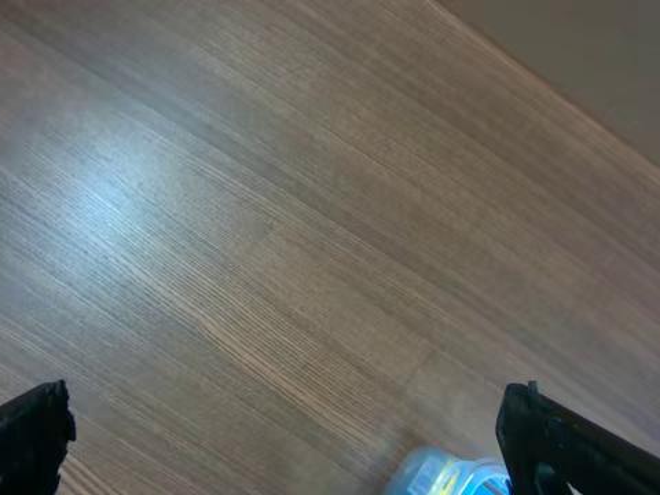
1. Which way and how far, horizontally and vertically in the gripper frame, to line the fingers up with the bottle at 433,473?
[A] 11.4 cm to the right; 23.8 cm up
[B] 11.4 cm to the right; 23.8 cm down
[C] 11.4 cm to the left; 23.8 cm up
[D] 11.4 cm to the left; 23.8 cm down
[B]
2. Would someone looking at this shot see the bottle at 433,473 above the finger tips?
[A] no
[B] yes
[A]
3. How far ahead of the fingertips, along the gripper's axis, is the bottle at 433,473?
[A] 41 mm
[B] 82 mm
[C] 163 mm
[C]
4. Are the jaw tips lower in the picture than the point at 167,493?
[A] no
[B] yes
[A]
